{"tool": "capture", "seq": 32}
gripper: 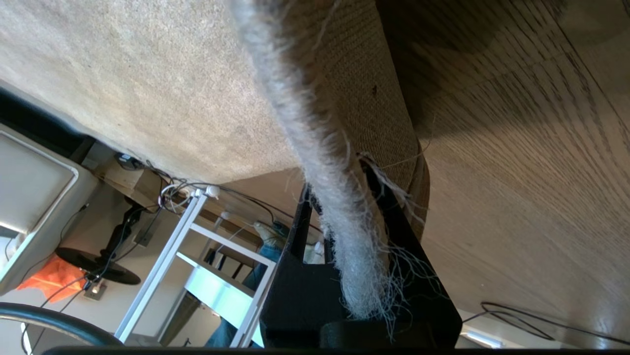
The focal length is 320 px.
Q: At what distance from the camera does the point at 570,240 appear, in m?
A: 0.39
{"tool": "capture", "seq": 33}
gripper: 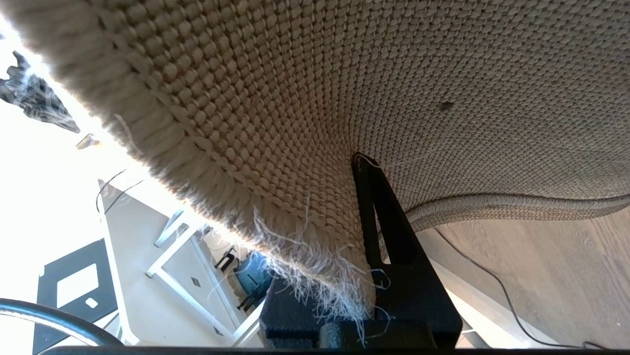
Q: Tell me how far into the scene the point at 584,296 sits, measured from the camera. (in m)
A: 0.63
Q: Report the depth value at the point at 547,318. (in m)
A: 0.91
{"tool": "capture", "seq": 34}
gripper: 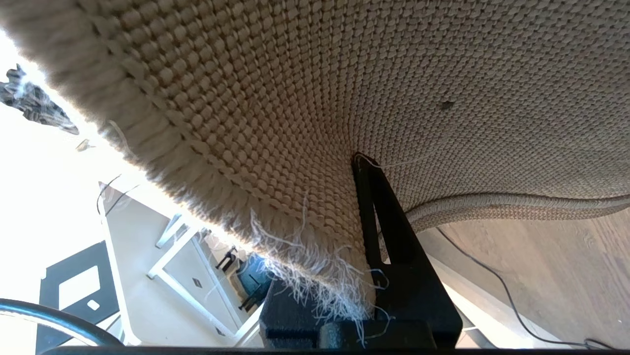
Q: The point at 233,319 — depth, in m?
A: 1.17
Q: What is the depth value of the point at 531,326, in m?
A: 1.06
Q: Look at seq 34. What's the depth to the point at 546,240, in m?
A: 0.58
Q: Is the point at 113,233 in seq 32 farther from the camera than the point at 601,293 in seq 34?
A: yep
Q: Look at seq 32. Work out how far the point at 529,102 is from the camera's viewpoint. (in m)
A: 0.23
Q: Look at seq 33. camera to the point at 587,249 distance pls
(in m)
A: 0.50
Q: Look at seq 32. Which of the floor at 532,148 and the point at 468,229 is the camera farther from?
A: point at 468,229
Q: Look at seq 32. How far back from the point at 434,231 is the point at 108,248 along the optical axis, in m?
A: 1.18
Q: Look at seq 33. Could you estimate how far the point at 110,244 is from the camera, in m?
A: 0.94
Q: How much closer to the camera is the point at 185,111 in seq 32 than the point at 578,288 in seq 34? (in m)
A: 0.09
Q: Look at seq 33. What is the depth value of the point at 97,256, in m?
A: 0.95
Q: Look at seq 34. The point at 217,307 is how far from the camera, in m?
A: 1.13
